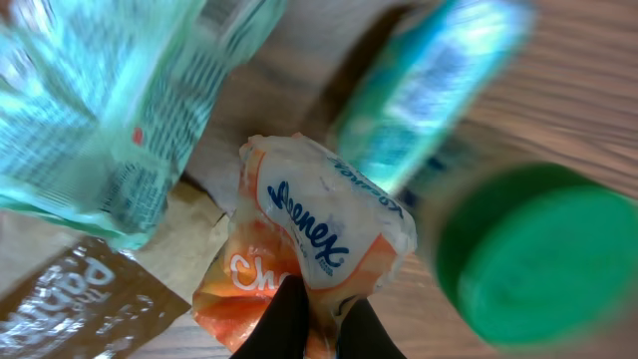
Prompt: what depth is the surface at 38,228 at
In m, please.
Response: 0.136 m.

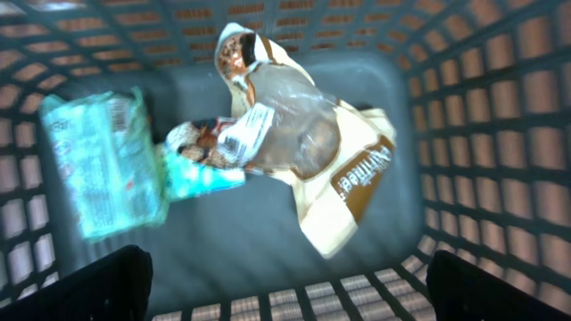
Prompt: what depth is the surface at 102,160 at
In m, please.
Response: 0.232 m.

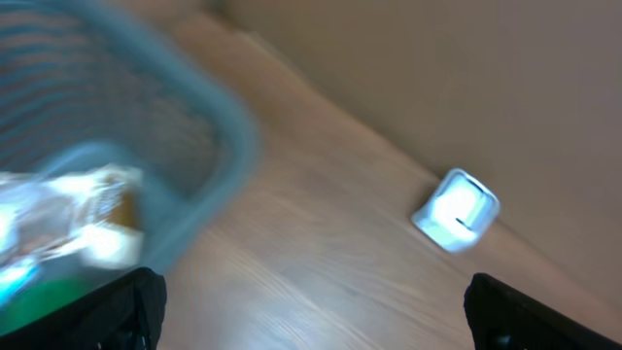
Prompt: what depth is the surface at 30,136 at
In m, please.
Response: 0.396 m.

